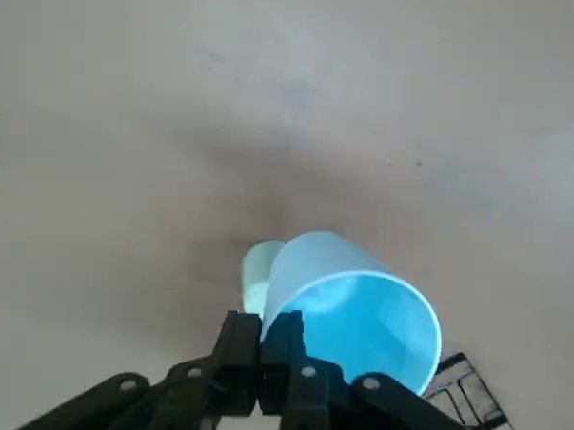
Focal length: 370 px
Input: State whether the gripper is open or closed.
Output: The gripper looks closed, with its fingers close together.
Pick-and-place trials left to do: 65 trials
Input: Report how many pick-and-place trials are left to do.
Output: There are 65 trials left to do.
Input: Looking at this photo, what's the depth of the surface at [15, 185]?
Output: 16.2 inches
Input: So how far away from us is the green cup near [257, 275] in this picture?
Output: 14.9 inches
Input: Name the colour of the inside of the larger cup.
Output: The inside of the larger cup is bright blue.
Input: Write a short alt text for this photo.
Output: A black robot gripper at a light blue cup, with a pale green cup behind it on a plain beige surface.
